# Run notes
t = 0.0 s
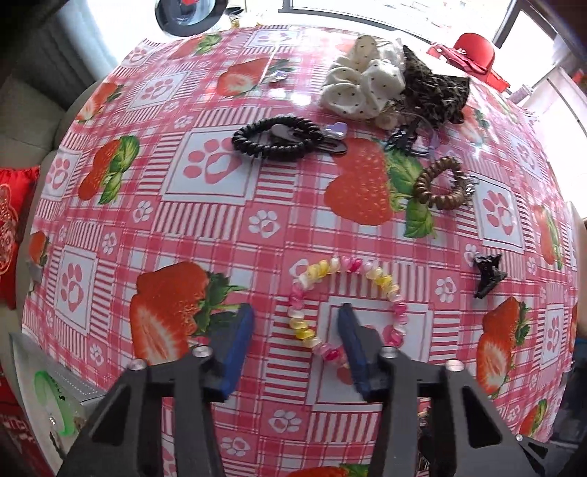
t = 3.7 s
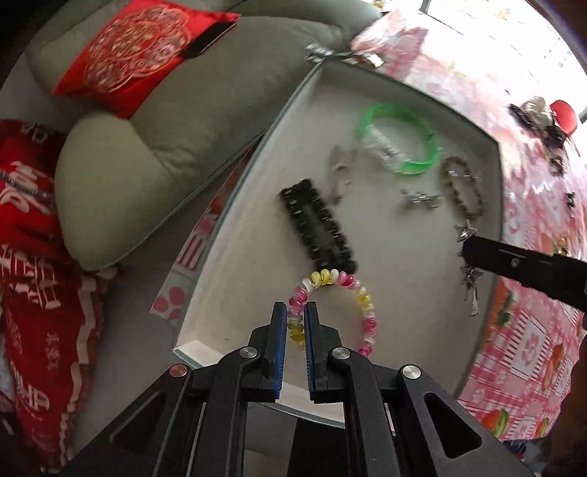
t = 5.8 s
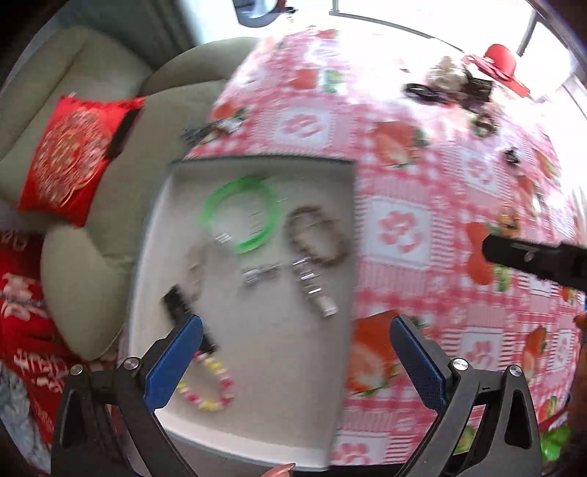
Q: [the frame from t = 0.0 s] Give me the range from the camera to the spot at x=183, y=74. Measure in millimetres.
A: ~191 millimetres
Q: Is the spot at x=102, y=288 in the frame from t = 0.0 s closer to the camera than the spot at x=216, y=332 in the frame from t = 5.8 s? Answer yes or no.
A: yes
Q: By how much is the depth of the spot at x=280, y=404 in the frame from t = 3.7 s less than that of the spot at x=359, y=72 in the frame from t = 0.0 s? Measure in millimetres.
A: 24 millimetres
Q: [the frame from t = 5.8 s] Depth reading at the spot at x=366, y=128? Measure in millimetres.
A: ~249 millimetres
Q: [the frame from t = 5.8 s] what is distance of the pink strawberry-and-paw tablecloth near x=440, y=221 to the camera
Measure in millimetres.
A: ~210 millimetres
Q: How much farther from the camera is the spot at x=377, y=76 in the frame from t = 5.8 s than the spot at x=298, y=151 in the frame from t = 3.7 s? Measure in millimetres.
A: 106 millimetres
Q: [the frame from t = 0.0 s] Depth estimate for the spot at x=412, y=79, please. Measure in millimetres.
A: ~142 millimetres
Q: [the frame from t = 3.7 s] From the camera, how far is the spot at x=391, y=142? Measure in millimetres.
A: ~177 millimetres
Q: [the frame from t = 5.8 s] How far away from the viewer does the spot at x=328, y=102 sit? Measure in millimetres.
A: ~267 millimetres
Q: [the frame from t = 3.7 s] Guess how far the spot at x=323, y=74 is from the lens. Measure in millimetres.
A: ~177 millimetres
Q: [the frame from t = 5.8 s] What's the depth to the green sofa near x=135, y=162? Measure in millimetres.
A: ~388 millimetres
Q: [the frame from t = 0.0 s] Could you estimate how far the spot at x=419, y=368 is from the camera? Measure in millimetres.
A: ~68 millimetres
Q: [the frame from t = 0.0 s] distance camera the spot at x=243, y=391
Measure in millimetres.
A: ~113 millimetres
